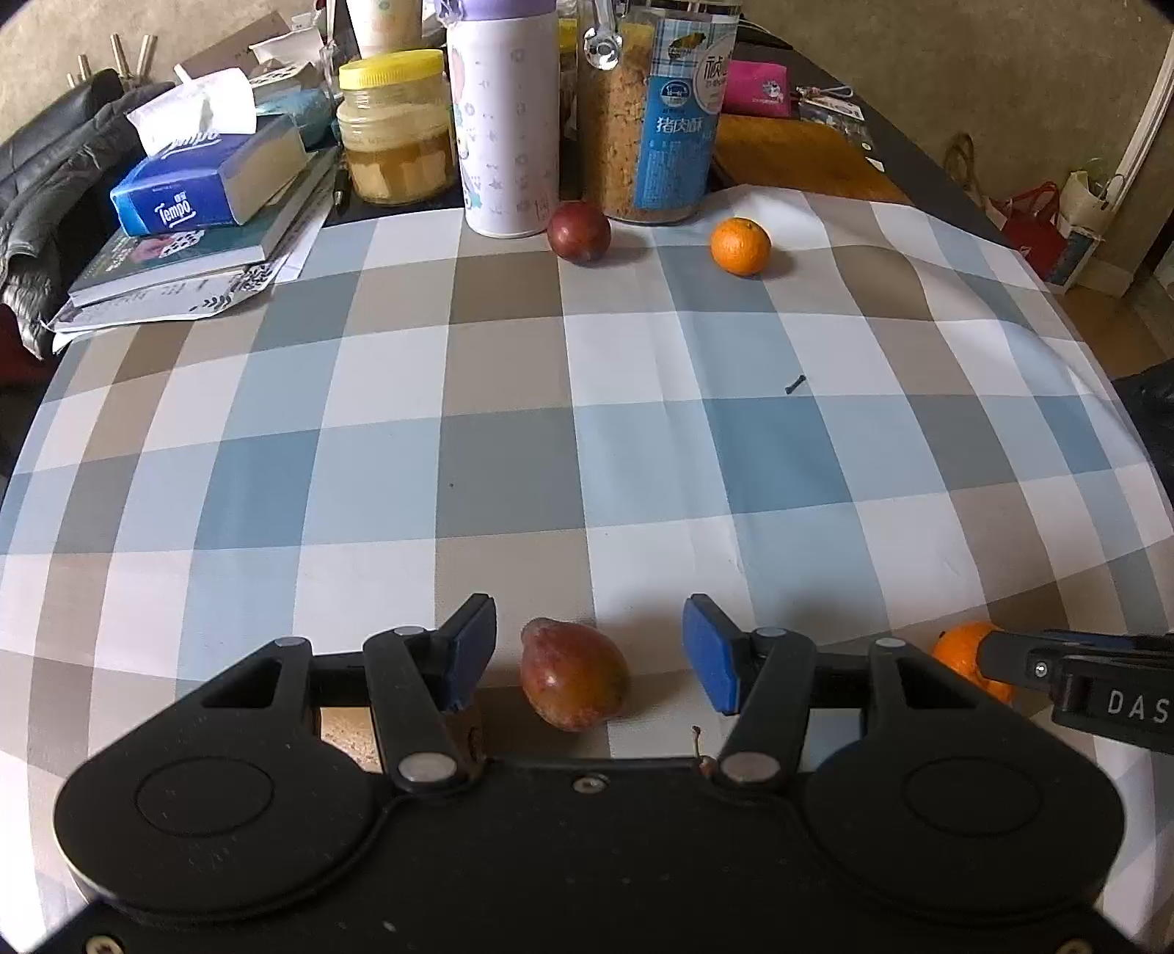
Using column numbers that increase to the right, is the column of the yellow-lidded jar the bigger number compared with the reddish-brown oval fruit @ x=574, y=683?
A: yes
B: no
B
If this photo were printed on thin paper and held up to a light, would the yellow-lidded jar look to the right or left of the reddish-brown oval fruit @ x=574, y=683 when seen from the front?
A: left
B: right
A
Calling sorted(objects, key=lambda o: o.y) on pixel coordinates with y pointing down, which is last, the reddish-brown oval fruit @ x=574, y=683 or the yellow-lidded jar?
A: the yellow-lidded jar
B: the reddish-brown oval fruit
B
